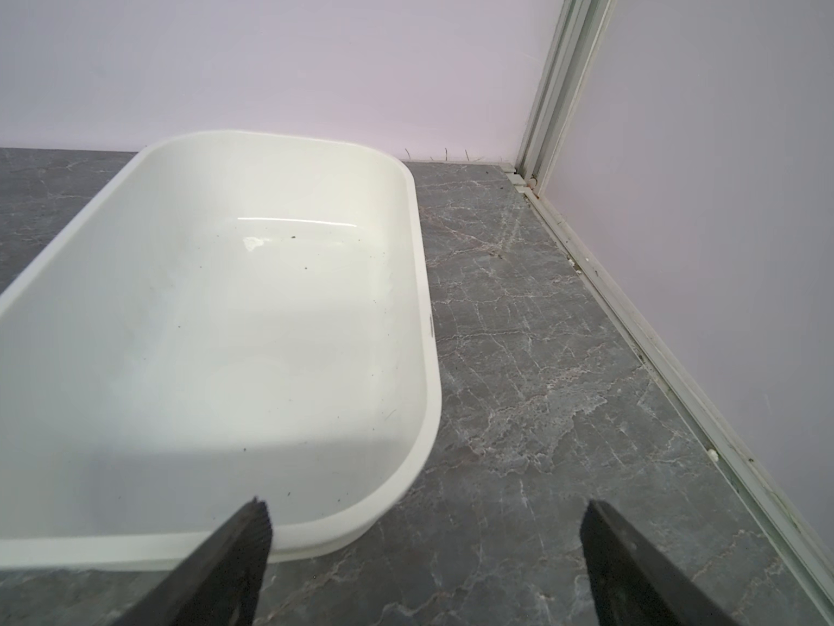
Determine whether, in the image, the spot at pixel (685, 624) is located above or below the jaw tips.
below
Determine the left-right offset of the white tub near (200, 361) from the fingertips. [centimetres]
left: 12
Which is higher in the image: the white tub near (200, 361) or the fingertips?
the white tub near (200, 361)
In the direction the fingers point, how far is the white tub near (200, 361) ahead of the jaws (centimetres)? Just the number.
11
